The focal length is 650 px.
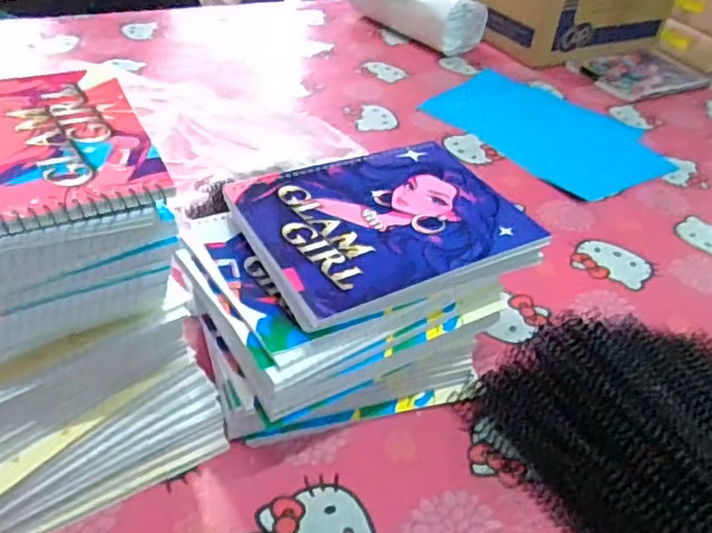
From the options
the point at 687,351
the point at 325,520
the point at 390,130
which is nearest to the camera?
the point at 325,520

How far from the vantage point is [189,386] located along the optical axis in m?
0.47

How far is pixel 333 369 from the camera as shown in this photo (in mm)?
434

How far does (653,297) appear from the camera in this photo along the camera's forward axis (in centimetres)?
65.8

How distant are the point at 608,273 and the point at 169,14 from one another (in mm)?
873

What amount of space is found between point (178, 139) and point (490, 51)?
2.186ft

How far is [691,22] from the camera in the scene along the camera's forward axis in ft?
6.68

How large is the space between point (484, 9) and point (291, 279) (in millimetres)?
815

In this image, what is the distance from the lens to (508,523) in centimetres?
46.9

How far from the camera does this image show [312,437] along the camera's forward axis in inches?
19.67

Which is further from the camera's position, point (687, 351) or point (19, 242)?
point (687, 351)

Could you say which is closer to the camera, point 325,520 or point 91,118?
point 91,118

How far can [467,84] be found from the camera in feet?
3.33

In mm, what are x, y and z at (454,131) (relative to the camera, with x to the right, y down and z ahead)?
(139, -192, 893)

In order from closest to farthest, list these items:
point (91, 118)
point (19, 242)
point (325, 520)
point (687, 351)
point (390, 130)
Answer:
point (19, 242), point (91, 118), point (325, 520), point (687, 351), point (390, 130)

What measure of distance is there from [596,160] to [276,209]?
55.8 centimetres

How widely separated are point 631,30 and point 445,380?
90.8 centimetres

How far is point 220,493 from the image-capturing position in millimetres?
465

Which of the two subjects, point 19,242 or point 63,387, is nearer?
point 19,242

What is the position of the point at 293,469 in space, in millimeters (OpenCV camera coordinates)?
(-44, 144, 482)

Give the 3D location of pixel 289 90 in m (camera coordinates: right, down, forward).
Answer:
(-0.099, -0.266, 0.953)

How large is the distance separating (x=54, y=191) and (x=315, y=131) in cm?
40.1

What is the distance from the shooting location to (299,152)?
2.215 feet
